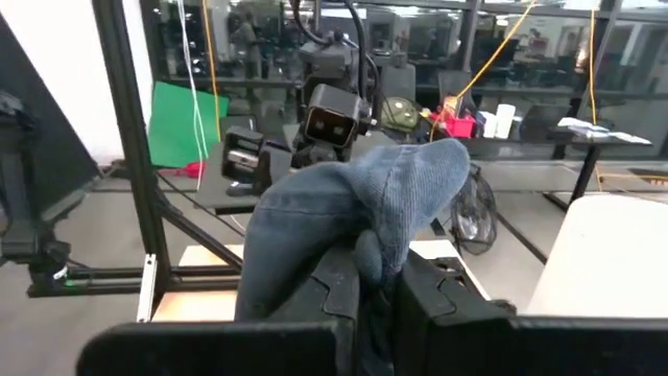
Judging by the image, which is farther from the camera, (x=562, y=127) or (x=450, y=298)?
(x=562, y=127)

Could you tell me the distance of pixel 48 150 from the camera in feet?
8.801

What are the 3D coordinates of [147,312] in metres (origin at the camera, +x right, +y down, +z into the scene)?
(-0.404, 0.260, 0.702)

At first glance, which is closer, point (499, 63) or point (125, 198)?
point (125, 198)

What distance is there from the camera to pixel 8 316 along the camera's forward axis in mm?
1756

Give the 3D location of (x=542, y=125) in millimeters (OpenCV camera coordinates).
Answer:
(1508, -469, 2502)

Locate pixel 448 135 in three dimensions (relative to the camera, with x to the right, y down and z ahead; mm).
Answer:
(759, -374, 2365)

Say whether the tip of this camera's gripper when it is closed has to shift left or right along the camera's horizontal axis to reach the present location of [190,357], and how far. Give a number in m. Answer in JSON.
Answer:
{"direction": "left", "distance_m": 0.026}

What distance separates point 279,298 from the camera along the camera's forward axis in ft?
0.360

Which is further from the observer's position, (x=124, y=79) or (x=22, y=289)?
(x=22, y=289)

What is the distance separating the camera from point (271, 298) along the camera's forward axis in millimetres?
110

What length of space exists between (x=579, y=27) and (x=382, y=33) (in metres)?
2.054

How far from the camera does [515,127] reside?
2434 millimetres

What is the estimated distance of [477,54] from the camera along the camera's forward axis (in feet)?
11.705

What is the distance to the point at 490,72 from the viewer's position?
11.724 ft

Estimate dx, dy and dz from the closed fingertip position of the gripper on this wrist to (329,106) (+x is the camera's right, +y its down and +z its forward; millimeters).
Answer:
(-20, -94, 200)

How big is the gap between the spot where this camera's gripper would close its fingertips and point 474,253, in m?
2.454

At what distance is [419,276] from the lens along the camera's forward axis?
74 mm

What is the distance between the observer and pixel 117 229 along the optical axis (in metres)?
2.519

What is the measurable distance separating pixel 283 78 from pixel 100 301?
8.876ft

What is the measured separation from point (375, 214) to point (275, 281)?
0.138ft

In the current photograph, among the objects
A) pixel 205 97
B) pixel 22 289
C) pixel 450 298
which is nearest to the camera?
pixel 450 298

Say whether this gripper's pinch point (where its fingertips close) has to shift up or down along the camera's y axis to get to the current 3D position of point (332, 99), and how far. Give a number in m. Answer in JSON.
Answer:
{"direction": "up", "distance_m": 0.101}

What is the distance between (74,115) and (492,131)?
348.5cm

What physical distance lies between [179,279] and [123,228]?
7.024ft

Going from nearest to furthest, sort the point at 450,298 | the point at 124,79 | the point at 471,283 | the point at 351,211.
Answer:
1. the point at 450,298
2. the point at 351,211
3. the point at 124,79
4. the point at 471,283

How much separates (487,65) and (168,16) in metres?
3.215
